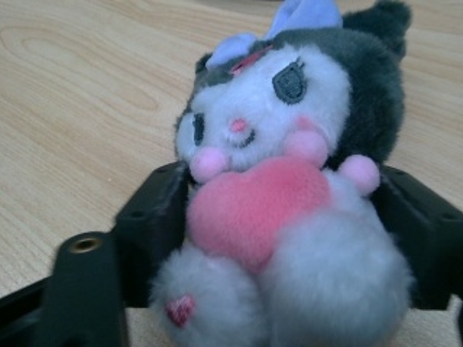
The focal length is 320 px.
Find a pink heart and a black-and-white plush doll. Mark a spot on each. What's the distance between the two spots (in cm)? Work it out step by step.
Pink heart: pixel (246, 203), depth ≈ 6.4 cm
Black-and-white plush doll: pixel (285, 275), depth ≈ 5.5 cm
Gap across the image ≈ 1.4 cm
Depth gap = 6.4 − 5.5 = 0.9 cm
Straight-line distance = √(gap across the image² + depth gap²) = √(1.4² + 0.9²) = 1.7 cm
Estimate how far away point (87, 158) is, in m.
0.135
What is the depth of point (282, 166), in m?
0.067
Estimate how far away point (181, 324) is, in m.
0.061
